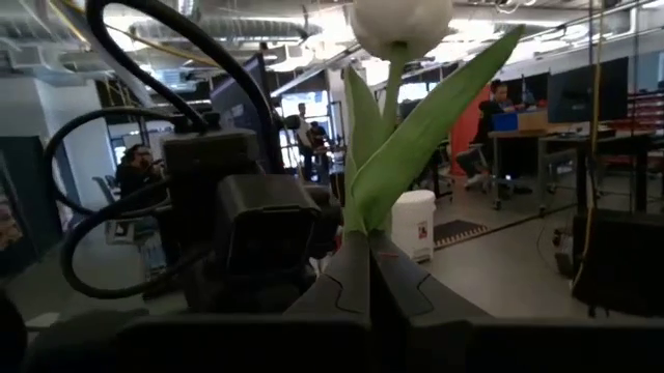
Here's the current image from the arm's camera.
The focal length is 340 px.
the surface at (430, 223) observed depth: 3.01 metres.
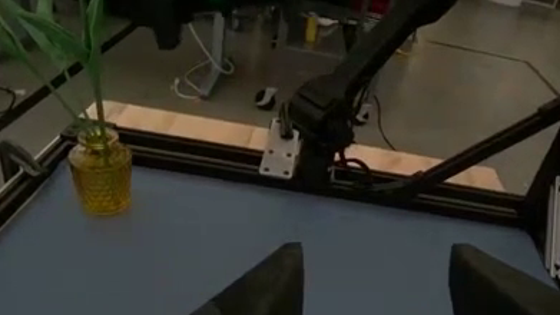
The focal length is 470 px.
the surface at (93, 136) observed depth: 0.60 metres.
